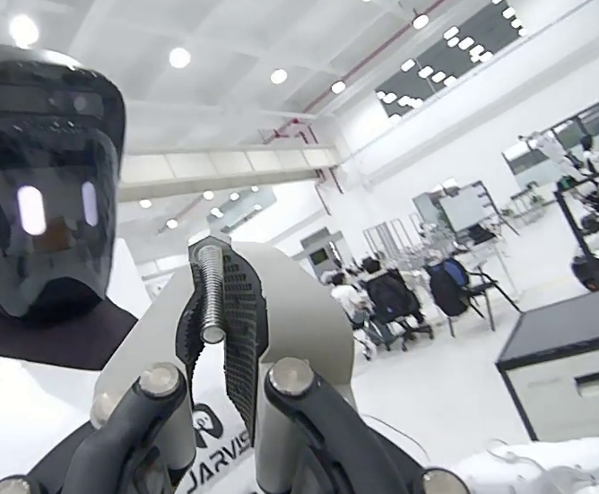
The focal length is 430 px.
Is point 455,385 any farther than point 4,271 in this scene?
Yes

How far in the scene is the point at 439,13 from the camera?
19.925 ft

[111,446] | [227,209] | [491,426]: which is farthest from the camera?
[227,209]

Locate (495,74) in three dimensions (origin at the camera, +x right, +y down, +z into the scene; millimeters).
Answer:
(2369, -2112, 5636)

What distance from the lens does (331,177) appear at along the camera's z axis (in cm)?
716.1

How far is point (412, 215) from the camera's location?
20.594 feet

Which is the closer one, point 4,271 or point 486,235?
point 4,271

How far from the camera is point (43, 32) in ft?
11.539

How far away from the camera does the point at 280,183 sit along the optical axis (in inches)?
267.10

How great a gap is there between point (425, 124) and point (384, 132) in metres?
0.637

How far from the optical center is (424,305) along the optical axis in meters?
4.687

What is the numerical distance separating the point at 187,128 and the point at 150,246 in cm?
176.7

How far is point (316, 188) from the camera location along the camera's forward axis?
280.30 inches

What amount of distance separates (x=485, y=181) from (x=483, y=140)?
0.538m

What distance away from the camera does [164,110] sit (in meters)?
5.174

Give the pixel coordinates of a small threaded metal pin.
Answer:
[211, 291]

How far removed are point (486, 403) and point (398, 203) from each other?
4.026 m

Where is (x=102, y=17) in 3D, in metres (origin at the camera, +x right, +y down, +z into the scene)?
(-1.729, -1.984, 3.618)
